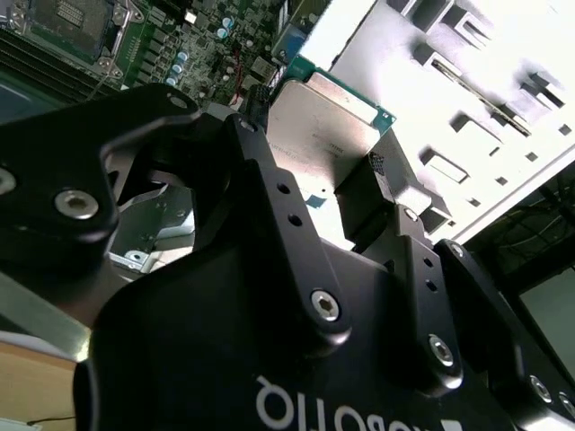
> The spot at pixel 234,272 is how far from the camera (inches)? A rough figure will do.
3 in
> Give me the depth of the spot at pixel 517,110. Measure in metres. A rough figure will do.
0.36 m
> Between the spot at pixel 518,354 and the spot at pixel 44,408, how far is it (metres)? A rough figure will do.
1.37 m
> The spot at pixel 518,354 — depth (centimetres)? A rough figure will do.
10 cm
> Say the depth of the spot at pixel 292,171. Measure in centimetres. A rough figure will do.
15 cm
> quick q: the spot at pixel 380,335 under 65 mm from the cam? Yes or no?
no
